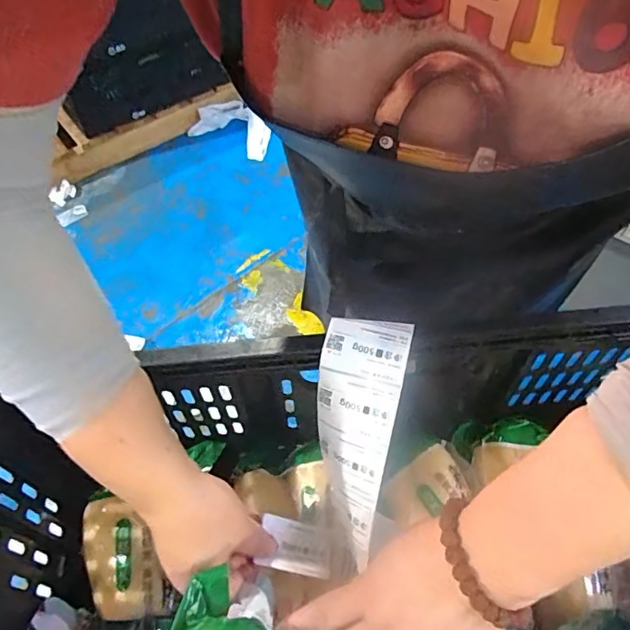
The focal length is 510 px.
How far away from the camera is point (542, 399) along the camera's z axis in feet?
1.61

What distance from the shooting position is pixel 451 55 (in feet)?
0.73

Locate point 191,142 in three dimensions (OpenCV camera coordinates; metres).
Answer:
(-0.465, -0.653, 1.926)

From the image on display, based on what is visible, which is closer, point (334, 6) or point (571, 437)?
point (334, 6)

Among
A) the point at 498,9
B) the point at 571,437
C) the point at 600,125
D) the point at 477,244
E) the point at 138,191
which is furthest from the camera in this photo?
the point at 138,191

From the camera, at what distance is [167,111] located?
5.941 feet

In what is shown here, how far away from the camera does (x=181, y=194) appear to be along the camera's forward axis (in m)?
1.72

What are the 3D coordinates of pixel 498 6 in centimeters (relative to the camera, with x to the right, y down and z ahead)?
(6.8, -11.5, 18.9)

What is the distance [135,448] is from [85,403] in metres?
0.04

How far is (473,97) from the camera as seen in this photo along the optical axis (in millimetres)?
235

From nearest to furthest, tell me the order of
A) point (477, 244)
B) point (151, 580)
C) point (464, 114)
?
1. point (464, 114)
2. point (151, 580)
3. point (477, 244)

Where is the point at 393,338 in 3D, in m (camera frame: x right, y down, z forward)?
(0.058, 0.017, 0.378)

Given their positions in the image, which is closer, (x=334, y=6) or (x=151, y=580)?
(x=334, y=6)

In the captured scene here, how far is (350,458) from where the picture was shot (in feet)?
1.22

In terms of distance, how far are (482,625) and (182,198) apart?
160.6cm

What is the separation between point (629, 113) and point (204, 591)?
1.116 feet

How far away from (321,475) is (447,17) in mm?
369

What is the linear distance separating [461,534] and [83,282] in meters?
0.27

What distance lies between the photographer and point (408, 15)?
0.21m

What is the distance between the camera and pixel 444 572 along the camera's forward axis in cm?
30.2

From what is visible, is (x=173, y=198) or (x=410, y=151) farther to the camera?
(x=173, y=198)

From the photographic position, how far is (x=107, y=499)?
1.498 ft

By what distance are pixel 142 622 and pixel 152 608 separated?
0.01 metres
